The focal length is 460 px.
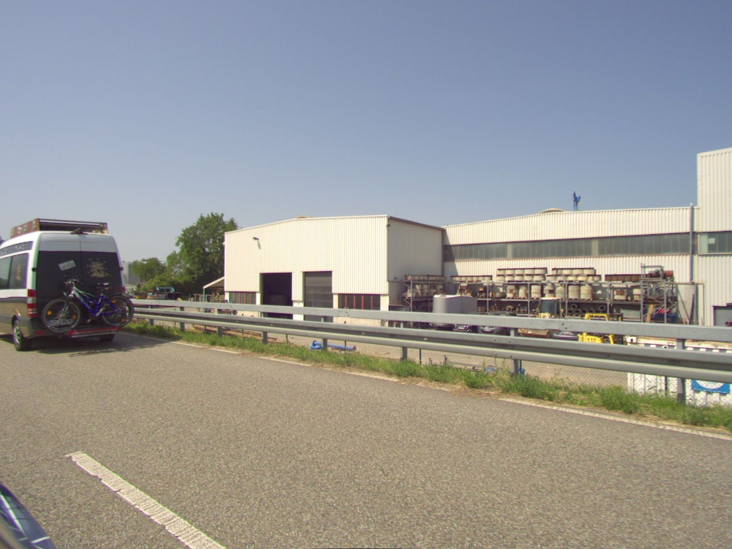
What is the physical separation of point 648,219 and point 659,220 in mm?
729

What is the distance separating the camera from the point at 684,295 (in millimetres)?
30596

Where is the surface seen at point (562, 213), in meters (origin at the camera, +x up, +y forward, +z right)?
(4.63, 35.56, 15.34)

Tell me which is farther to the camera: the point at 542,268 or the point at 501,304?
the point at 501,304

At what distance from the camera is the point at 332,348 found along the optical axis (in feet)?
65.5

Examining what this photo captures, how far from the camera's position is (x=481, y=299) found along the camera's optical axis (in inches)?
1496

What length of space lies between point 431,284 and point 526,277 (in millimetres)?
7739

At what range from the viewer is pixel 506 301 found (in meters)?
38.0

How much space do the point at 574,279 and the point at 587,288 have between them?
1.10 meters

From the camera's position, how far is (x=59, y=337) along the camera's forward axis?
8331 mm

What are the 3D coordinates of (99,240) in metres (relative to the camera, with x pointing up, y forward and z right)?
(0.64, 8.86, -5.19)

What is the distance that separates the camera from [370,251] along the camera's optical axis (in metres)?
35.6

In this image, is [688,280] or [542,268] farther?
[542,268]

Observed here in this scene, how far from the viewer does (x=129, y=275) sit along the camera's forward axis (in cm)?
909

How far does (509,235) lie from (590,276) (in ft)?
24.3

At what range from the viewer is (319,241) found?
3894 cm

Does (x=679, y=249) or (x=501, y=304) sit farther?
(x=501, y=304)

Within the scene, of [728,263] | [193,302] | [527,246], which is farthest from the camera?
[527,246]

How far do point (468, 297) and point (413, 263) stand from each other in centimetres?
530

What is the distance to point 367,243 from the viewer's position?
35.8 metres

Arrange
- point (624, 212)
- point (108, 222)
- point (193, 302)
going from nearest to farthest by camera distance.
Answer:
point (108, 222), point (193, 302), point (624, 212)

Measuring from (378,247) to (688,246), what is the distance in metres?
21.3

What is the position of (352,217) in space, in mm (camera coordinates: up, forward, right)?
(4441, 36741, -1132)
